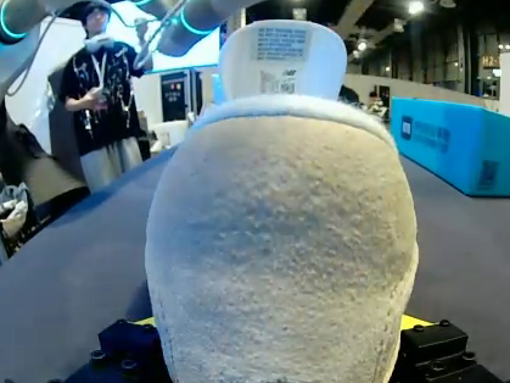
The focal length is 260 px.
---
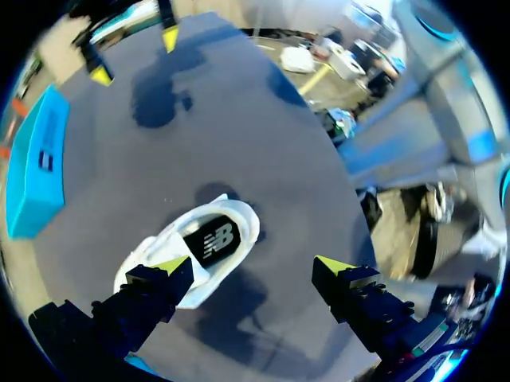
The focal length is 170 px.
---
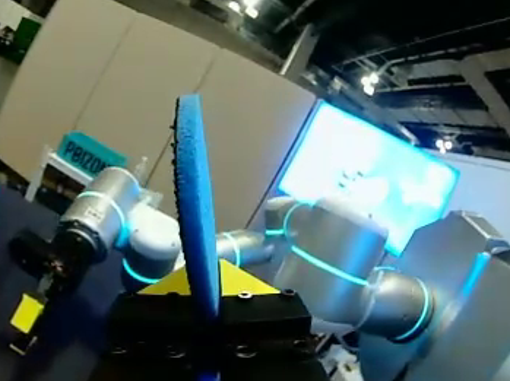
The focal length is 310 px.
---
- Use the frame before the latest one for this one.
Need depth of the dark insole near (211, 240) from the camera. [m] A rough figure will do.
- 0.2m.
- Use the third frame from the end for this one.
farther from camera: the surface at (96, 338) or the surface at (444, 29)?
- The surface at (444, 29).
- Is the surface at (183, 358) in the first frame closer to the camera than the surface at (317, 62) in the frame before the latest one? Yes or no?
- Yes.
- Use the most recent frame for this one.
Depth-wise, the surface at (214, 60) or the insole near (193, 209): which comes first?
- The insole near (193, 209).
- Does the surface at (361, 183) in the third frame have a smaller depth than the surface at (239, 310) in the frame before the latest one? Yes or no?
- No.
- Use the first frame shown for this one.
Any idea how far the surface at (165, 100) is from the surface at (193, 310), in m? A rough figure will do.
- 5.1m.
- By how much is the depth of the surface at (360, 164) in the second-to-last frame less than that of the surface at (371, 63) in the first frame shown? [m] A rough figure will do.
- 5.5m.
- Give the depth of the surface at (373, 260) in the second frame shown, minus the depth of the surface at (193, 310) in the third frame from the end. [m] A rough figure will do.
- 0.3m.
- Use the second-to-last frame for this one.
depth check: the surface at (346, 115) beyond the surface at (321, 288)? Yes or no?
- Yes.
